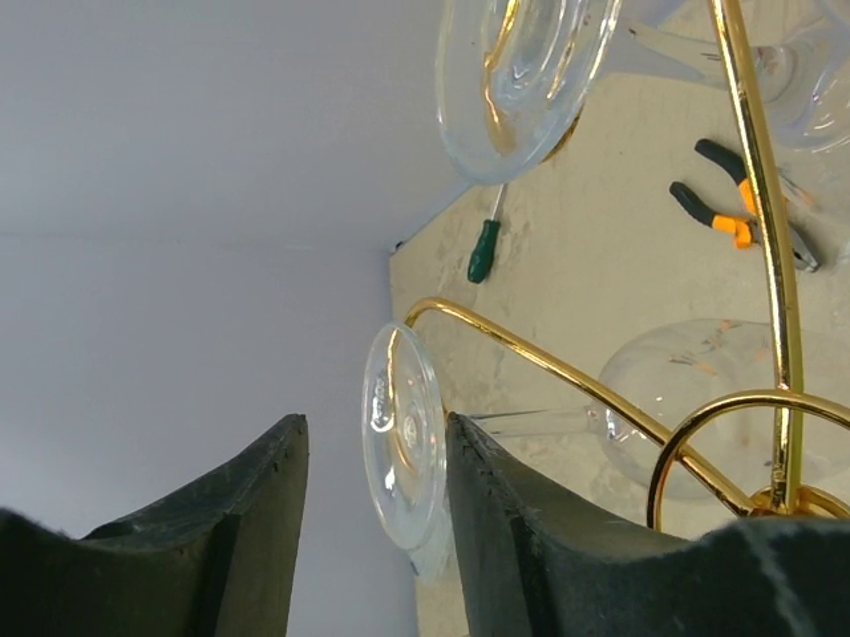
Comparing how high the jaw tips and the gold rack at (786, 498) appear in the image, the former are higher.
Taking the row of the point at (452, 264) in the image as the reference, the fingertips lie below it.
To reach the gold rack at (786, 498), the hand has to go right.
